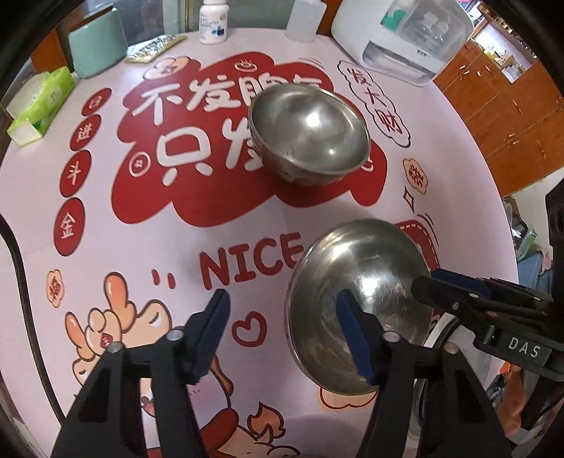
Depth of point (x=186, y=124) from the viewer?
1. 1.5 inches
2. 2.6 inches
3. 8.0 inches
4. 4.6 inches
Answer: 3.
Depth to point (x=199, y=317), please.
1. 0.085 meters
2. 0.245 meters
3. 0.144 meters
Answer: 1.
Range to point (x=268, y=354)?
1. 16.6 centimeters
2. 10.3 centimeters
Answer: 1.
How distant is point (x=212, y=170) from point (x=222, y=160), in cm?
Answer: 1.5 centimeters.
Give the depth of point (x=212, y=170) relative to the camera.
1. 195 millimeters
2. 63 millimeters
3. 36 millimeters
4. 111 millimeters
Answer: 1.
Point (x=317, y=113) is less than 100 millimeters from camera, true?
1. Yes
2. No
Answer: 2.
